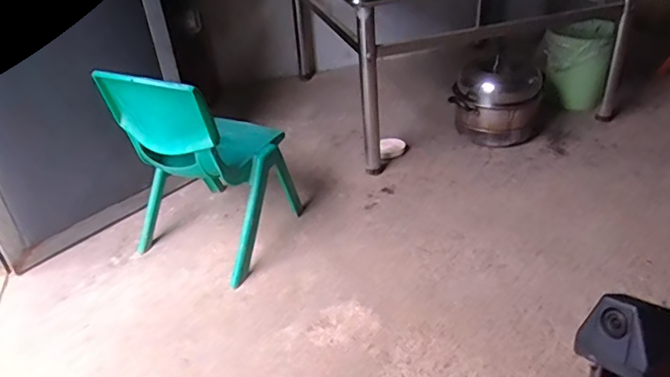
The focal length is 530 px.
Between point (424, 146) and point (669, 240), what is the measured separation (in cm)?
75.9

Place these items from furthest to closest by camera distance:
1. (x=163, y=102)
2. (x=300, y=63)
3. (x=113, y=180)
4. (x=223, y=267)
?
(x=300, y=63), (x=113, y=180), (x=223, y=267), (x=163, y=102)

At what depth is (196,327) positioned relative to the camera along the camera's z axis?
1.17 meters

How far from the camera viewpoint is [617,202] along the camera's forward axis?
1.40 meters

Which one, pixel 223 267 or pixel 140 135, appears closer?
pixel 140 135

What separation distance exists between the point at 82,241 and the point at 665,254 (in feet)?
4.87

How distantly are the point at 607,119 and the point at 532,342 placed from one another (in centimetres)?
110.9

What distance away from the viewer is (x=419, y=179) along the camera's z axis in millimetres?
1625

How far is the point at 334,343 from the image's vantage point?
1.09 meters

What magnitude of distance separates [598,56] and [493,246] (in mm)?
950

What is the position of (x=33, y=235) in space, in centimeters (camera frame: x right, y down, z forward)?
(-76.9, 11.9, 134.1)

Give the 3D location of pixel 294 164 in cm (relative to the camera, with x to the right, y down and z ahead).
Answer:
(-13.2, -7.8, 172.2)

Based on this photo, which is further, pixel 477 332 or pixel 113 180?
pixel 113 180

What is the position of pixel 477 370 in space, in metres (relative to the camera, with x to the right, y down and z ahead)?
(0.275, 0.352, 1.019)

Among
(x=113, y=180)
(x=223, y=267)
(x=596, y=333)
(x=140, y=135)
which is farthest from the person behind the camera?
(x=113, y=180)

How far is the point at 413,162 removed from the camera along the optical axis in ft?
5.66

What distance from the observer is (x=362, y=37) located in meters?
1.46

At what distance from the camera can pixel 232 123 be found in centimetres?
143.4

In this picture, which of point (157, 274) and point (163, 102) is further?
point (157, 274)

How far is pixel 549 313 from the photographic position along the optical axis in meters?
1.13

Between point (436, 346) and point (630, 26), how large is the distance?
2005 mm

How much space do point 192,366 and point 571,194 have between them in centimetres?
105.4

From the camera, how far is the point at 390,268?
128.4cm
